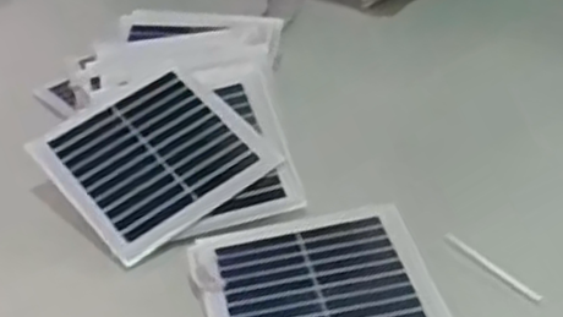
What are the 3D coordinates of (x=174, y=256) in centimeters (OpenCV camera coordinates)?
(-5.0, 4.5, 43.2)

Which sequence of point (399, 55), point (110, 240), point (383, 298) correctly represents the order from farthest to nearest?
point (399, 55), point (110, 240), point (383, 298)

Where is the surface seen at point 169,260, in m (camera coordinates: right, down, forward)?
(-0.052, 0.047, 0.430)

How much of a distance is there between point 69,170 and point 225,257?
0.333 feet

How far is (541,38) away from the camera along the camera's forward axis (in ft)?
1.870

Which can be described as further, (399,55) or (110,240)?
(399,55)

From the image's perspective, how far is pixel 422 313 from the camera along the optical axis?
0.383 metres

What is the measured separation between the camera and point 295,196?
0.454 meters

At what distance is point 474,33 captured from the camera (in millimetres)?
592

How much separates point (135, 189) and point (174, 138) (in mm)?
36

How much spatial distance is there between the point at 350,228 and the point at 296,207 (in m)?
0.032

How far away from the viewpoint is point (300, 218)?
44.6 cm

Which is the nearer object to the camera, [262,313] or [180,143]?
[262,313]

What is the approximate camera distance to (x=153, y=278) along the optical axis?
1.378ft

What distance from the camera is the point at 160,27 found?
0.565 m

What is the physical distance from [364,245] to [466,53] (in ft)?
0.652

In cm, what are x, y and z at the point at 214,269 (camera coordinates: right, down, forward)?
(-3.0, 4.9, 41.5)

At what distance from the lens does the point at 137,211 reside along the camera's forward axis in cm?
45.1

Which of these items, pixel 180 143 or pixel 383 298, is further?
pixel 180 143

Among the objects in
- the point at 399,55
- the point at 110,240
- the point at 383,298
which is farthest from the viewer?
the point at 399,55

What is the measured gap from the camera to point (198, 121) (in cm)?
48.7

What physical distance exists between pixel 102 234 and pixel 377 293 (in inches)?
5.34

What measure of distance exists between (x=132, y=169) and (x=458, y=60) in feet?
0.716
